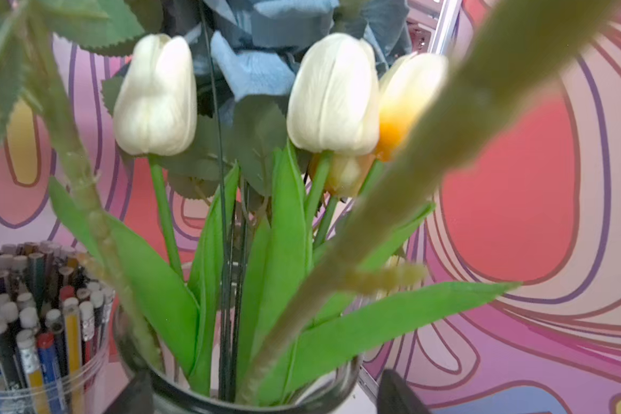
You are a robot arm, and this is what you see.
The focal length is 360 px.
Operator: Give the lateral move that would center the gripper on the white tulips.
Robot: left by 4.2 cm
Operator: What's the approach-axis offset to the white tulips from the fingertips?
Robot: around 6.9 cm
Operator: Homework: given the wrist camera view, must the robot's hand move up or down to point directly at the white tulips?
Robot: up
